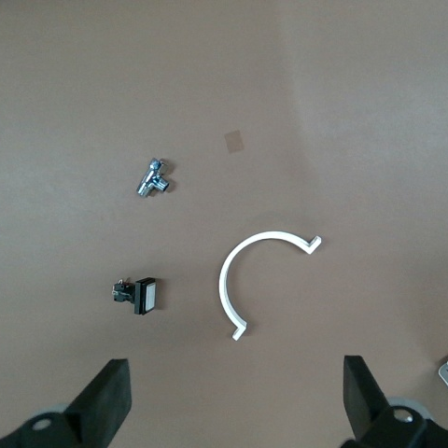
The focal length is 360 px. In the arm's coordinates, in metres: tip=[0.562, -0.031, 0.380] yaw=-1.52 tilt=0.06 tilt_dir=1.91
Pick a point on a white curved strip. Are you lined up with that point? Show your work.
White curved strip: at (302, 245)
Going straight down, the gripper lands at: (268, 242)
Gap right in the picture ≈ 0.050 m
Gap up in the picture ≈ -0.001 m
Picture right, in the arm's axes = (cos(yaw), sin(yaw)) = (cos(-1.52), sin(-1.52)) = (0.051, -0.999)
Picture up, in the arm's axes = (-sin(yaw), cos(yaw)) = (0.999, 0.051)
Move = gap right × picture right + gap up × picture up = 0.050 × (0.051, -0.999) + (-0.001) × (0.999, 0.051) = (0.002, -0.050) m
Target = tip + move = (0.562, -0.031) + (0.002, -0.050) = (0.564, -0.081) m
Distance to move = √(0.002² + (-0.050)²) = 0.050 m
Lined up (within 0.02 m)? 0.050 ≥ 0.02, so no
